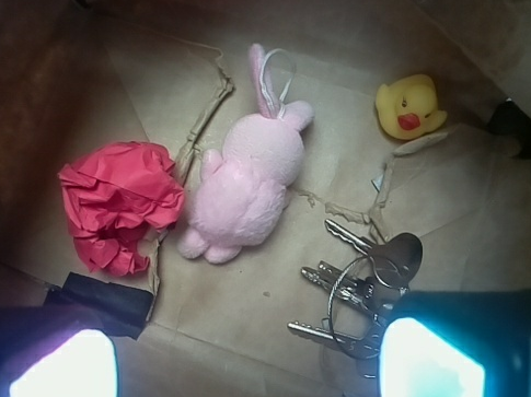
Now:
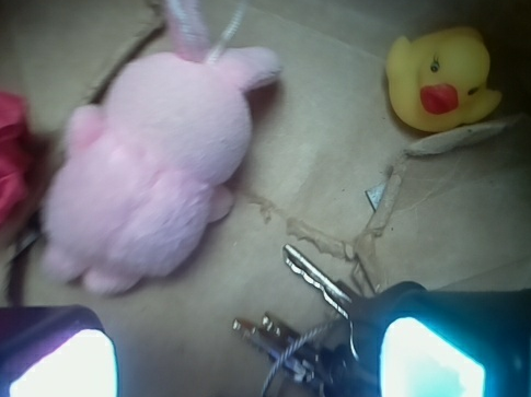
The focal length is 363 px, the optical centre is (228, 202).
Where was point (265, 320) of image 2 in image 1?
[321, 266]
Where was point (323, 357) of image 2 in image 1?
[359, 284]
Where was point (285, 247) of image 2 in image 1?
[326, 221]
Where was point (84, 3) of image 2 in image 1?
[176, 78]
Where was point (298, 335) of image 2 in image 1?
[342, 271]
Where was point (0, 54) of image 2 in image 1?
[122, 116]
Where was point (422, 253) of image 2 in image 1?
[410, 214]
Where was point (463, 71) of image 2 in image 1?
[421, 104]
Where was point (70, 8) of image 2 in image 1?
[167, 82]
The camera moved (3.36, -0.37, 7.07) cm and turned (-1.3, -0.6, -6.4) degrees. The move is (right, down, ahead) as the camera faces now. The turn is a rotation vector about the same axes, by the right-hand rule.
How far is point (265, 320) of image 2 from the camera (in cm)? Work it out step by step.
Match in image 1: (321, 266)
Lens distortion: small
Without the rotation = (321, 266) rotated by (1.3, 0.6, 6.4) degrees = (317, 268)
Disparity in x = 317 - 265 = 52 px
Pixels from centre = 317 - 228 = 89 px
Depth = (focal length * move right - pixels from centre * move ahead) / disparity = (363 * 3.36 - 89 * 7.07) / 52 = (1219.68 - 629.23) / 52 = 590.45 / 52 = 11.4 cm
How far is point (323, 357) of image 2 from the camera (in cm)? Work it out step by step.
Match in image 1: (359, 284)
Lens distortion: small
Without the rotation = (359, 284) rotated by (1.3, 0.6, 6.4) degrees = (353, 290)
Disparity in y = 290 - 357 = -67 px
Pixels from centre = 290 - 202 = 88 px
Depth = (focal length * move down - pixels from centre * move ahead) / disparity = (363 * (-0.37) - 88 * 7.07) / (-67) = (-134.31 - 622.16) / (-67) = -756.47 / (-67) = 11.3 cm
